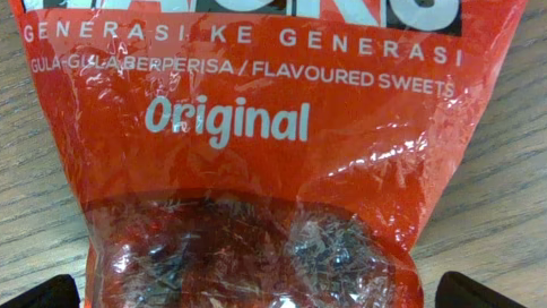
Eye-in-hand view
Taking depth into account, what's the distance between the spot at pixel (124, 28) and the spot at pixel (242, 213)? Reply in plain English.
Between the spot at pixel (124, 28) and the spot at pixel (242, 213), the distance is 40 millimeters.
Depth estimate for the spot at pixel (171, 266), please. Reply in plain English.
In this image, the depth of the spot at pixel (171, 266) is roughly 67 millimeters.
What is the direct line distance between the spot at pixel (194, 121) and the spot at pixel (182, 95)? Reply in plain English.
In the real scene, the spot at pixel (194, 121) and the spot at pixel (182, 95) are separated by 5 millimeters, point to point.
